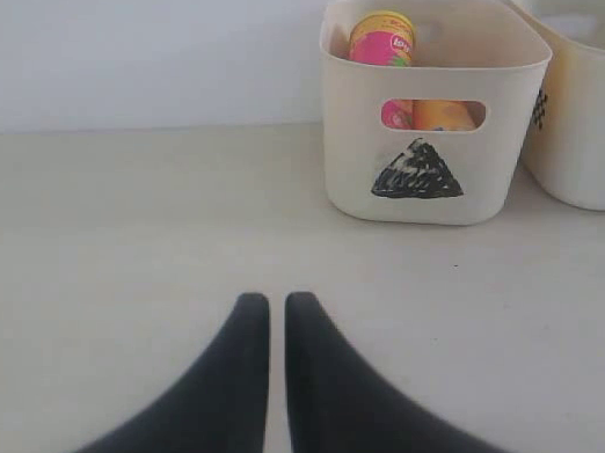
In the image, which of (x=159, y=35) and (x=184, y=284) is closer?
(x=184, y=284)

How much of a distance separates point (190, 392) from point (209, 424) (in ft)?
0.036

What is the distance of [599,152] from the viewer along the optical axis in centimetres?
48.5

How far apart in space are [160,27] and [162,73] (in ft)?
0.174

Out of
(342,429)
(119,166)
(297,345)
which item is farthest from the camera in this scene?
(119,166)

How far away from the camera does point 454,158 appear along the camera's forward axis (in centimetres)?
45.4

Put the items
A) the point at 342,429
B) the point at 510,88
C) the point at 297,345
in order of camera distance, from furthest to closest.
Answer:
the point at 510,88, the point at 297,345, the point at 342,429

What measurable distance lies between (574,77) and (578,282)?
0.547 feet

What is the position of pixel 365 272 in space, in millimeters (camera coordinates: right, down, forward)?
(49, 36, 452)

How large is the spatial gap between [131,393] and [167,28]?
1.357 ft

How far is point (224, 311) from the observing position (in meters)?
0.415

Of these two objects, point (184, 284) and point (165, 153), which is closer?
point (184, 284)

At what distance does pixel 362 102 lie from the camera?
433mm

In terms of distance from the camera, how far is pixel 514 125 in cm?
44.1

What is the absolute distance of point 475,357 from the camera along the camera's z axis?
0.381m

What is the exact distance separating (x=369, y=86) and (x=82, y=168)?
332 mm

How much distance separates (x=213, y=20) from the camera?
61.3cm

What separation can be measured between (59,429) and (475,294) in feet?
0.962

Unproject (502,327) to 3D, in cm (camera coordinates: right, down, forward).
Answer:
(13.7, 6.9, 40.4)

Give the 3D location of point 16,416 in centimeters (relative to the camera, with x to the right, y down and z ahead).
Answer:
(-16.9, 11.2, 34.0)

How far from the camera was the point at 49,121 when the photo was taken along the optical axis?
66.6cm

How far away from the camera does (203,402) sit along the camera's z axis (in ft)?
0.242

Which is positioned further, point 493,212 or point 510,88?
point 493,212
